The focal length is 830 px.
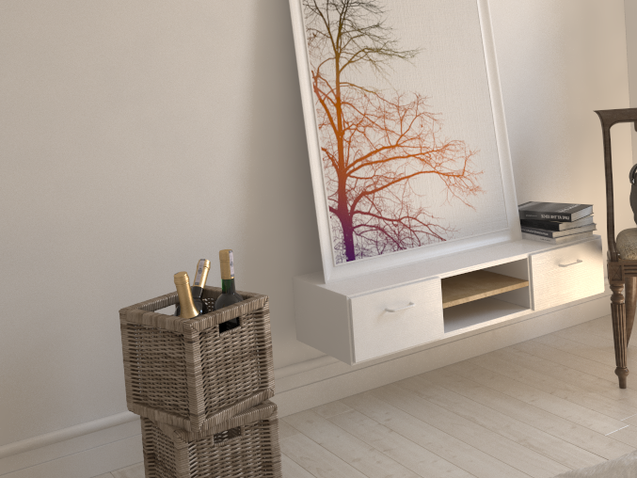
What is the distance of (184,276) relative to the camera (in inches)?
81.4

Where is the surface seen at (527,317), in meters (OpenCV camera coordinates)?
(0.82, 0.30, 3.36)

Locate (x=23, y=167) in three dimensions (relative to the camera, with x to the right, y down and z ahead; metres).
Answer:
(-0.81, -0.20, 2.29)

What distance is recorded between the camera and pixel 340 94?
8.81 feet

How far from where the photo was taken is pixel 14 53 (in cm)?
223

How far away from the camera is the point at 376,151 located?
2761mm

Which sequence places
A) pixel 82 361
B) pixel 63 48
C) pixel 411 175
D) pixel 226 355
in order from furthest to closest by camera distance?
pixel 411 175 > pixel 82 361 > pixel 63 48 > pixel 226 355

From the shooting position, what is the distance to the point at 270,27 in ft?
8.59

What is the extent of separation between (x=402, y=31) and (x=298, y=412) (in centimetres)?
132

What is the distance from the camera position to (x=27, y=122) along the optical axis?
2277 mm

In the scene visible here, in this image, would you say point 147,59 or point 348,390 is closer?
point 147,59

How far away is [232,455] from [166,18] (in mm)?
1243

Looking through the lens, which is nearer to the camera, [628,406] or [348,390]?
[628,406]

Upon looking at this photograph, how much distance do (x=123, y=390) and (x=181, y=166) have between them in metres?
0.67

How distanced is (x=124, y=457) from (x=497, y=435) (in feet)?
3.60

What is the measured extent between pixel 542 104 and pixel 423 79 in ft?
2.23

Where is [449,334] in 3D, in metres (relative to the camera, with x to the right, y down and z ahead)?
(0.42, 0.30, 2.73)

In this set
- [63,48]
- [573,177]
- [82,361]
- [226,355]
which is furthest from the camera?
[573,177]

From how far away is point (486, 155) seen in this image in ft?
9.87

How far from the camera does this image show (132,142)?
244 centimetres

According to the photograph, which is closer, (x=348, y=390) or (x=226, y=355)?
(x=226, y=355)

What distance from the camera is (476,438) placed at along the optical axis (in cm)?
256

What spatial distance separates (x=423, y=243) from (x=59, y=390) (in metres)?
1.24
